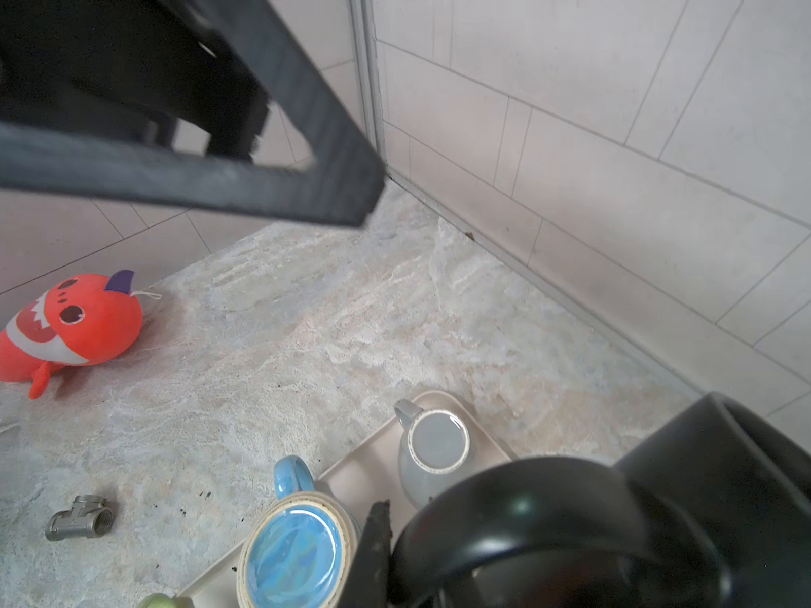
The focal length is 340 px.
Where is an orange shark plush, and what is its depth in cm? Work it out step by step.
Location: (81, 324)
Opposite edges: (43, 293), (81, 365)
Size in the image = √((81 − 43)² + (365 − 293)²) = 81 px
Real size ≈ 9.5 cm
Distance from the camera = focal length × real size / size in the image = 340 × 9.5 / 81 = 39.9 cm
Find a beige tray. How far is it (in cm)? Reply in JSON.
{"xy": [362, 480], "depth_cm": 37.0}
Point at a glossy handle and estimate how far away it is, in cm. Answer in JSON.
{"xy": [291, 473], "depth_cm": 28.5}
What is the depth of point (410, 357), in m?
0.455
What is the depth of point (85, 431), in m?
0.416
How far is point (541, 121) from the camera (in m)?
0.426
